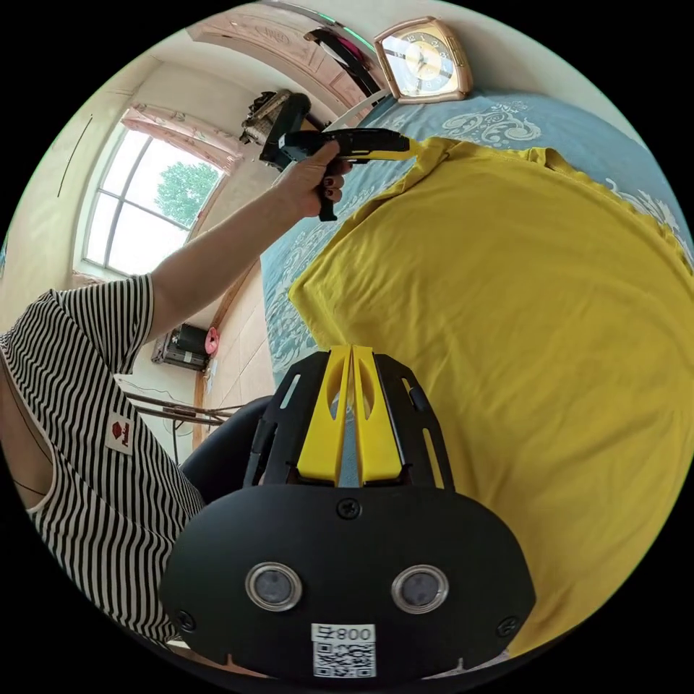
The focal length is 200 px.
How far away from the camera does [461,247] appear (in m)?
0.18

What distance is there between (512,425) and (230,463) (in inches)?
16.86

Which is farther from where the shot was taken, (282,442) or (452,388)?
(452,388)

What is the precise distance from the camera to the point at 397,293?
22.1 centimetres

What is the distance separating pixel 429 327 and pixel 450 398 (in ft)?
0.24

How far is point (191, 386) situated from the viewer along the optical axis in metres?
3.21

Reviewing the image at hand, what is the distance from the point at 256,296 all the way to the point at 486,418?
261.9 centimetres

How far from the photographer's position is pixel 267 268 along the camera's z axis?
0.57 m

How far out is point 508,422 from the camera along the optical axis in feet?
0.41

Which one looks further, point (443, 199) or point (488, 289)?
point (443, 199)

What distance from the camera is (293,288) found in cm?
34.9

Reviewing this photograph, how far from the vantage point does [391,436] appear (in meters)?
0.07

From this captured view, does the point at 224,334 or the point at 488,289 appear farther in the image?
the point at 224,334

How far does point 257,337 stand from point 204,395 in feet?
7.31

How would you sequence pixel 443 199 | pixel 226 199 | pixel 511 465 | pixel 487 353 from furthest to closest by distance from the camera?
pixel 226 199 > pixel 443 199 > pixel 487 353 > pixel 511 465

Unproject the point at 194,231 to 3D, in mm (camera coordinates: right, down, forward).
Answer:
(-2286, -1804, 2119)

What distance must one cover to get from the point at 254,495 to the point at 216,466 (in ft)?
1.29

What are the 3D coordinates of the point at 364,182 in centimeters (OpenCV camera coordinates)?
(3.6, -40.2, 37.3)

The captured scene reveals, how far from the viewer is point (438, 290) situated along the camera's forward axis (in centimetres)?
19.2

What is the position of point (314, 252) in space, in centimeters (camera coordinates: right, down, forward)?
(-7.8, -22.3, 40.8)

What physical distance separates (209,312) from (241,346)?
5.616 ft

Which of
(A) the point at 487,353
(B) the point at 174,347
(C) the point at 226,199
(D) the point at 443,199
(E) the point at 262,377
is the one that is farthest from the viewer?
(B) the point at 174,347

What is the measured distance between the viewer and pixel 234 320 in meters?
2.71
